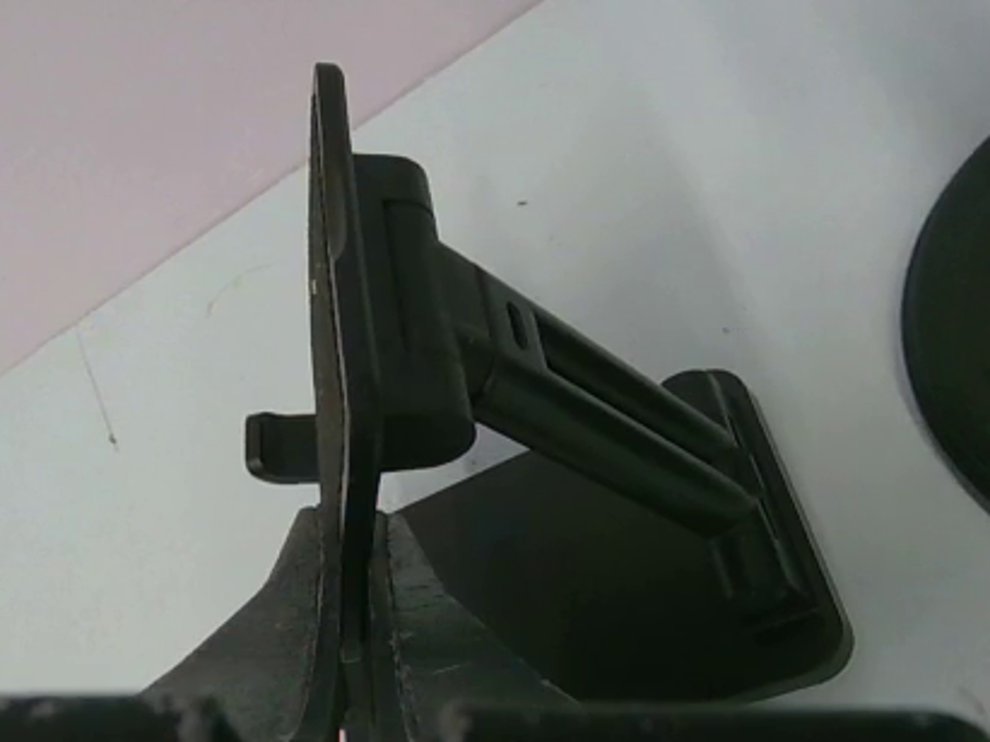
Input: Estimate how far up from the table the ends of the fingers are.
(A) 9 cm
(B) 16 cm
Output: (A) 9 cm
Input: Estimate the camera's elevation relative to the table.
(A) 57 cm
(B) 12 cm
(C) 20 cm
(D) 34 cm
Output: (C) 20 cm
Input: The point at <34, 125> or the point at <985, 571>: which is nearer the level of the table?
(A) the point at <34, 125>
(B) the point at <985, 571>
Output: (B) the point at <985, 571>
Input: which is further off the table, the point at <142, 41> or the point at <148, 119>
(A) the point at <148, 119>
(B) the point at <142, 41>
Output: (B) the point at <142, 41>
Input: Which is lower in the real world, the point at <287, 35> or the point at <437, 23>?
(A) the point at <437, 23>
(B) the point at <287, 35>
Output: (A) the point at <437, 23>
